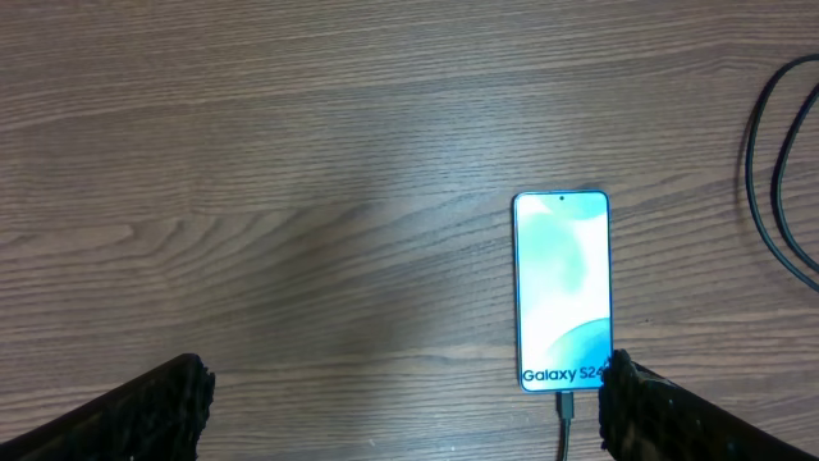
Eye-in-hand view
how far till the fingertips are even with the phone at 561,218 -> Around 0.226 meters forward.
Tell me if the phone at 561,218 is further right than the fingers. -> yes
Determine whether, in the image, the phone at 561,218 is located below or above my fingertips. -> The phone at 561,218 appears above the fingertips in the image.
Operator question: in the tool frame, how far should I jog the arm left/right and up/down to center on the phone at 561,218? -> The gripper should go 0.118 meters right and 0.062 meters down.
